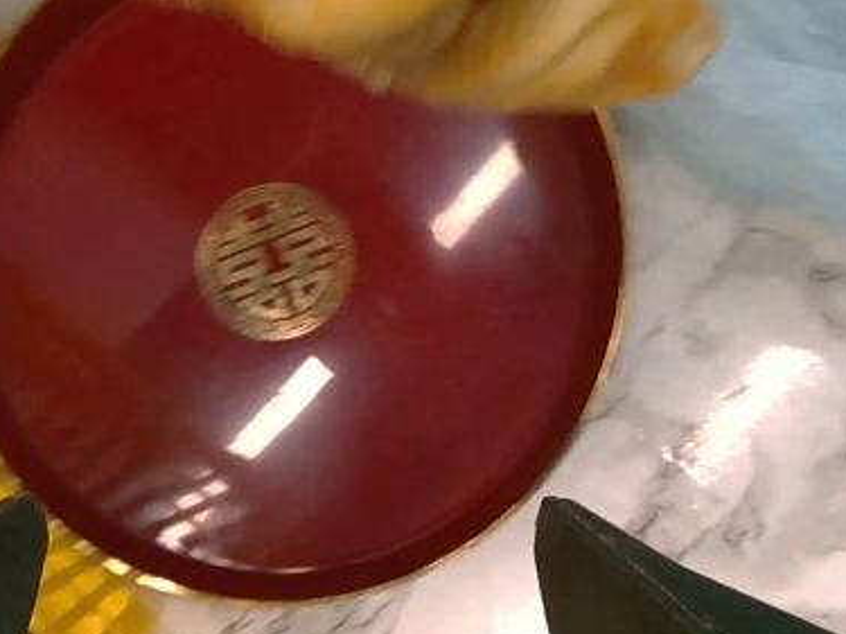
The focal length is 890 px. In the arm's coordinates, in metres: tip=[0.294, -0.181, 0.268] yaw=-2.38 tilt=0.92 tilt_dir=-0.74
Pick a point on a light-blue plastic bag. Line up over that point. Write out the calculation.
Light-blue plastic bag: pixel (817, 111)
Spot straight below the gripper: (360, 473)
Error right in the image ≈ 0.138 m
Error up in the image ≈ 0.107 m
Image right, in the arm's axes = (cos(yaw), sin(yaw)) = (cos(-2.38), sin(-2.38)) = (-0.724, -0.690)
Image up, in the arm's axes = (-sin(yaw), cos(yaw)) = (0.690, -0.724)
Move = error right × image right + error up × image up = 0.138 × (-0.724, -0.690) + 0.107 × (0.690, -0.724) = (-0.026, -0.173) m
Target = tip + move = (0.294, -0.181) + (-0.026, -0.173) = (0.268, -0.354) m
Distance to move = √((-0.026)² + (-0.173)²) = 0.175 m
Lined up to begin with (within 0.02 m)? 0.175 ≥ 0.02, so no
